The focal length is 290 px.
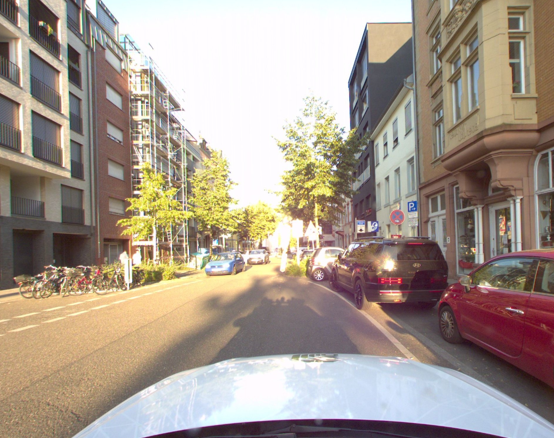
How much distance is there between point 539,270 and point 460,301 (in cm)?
130

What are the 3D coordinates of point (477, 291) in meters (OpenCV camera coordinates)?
(2.65, 0.94, 3.41)

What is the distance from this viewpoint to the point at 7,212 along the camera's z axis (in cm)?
1515

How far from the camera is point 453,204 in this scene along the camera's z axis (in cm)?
1128

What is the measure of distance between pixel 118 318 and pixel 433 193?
13213 millimetres

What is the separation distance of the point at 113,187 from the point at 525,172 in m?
24.8

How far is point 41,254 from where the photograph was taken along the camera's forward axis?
55.5 feet

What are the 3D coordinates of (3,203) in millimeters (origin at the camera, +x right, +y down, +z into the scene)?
(-12504, -624, 15052)

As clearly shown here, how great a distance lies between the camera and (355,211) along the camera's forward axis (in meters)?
30.4

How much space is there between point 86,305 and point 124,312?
2559mm

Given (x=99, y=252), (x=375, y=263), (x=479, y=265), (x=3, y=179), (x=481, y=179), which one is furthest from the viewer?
(x=99, y=252)

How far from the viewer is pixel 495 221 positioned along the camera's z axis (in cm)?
865

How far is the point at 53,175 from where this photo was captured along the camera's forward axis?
17055 millimetres

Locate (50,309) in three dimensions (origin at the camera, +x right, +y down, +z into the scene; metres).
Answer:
(-6.49, 2.66, 8.97)

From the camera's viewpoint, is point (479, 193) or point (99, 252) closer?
point (479, 193)

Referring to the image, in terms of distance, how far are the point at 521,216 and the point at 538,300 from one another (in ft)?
21.4

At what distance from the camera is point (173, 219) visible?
1716cm

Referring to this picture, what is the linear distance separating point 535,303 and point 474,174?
7992 millimetres

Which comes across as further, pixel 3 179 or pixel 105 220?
pixel 105 220

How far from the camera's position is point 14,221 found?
50.8ft

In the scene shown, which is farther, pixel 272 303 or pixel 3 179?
pixel 3 179

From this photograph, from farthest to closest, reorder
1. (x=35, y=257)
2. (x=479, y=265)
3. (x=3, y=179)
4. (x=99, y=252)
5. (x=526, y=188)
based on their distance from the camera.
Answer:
(x=99, y=252), (x=35, y=257), (x=3, y=179), (x=526, y=188), (x=479, y=265)

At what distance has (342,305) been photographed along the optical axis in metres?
7.04
